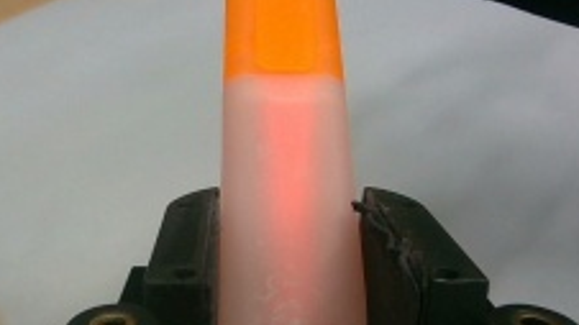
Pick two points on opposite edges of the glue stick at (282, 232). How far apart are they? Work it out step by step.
Actual size ≈ 2.2 cm
Edges: (221, 232), (357, 232)
Size in the image = 357 − 221 = 136 px
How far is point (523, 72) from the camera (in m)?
0.358
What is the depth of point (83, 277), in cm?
25.0
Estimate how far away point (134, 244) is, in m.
0.263
